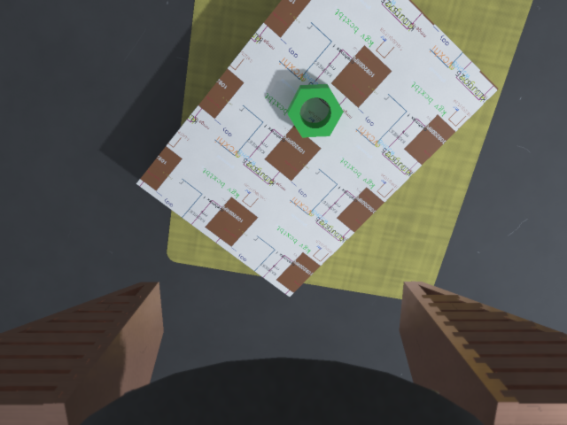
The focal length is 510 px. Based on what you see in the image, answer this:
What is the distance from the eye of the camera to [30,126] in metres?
0.392

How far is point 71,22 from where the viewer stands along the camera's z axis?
364 mm

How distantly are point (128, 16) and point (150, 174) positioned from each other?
11.2 cm

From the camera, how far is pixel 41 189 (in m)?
0.413

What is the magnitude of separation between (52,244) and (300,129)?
0.785 ft

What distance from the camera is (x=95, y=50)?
371 mm

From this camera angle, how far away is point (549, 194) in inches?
16.29

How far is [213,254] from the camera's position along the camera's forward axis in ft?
1.426

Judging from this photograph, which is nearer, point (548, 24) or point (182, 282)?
point (548, 24)

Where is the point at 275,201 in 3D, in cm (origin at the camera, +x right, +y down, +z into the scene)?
(-0.6, -0.8, 38.0)

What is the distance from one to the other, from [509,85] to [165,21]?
0.256m

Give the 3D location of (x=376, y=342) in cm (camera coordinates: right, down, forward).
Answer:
(8.5, 11.9, 47.0)

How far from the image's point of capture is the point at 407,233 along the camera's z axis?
427mm

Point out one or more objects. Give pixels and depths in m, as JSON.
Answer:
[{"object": "book", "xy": [322, 180], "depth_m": 0.373}, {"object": "nut", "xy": [320, 126], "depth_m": 0.345}]

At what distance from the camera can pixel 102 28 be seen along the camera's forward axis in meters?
0.365

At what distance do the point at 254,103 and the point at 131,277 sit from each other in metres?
0.196
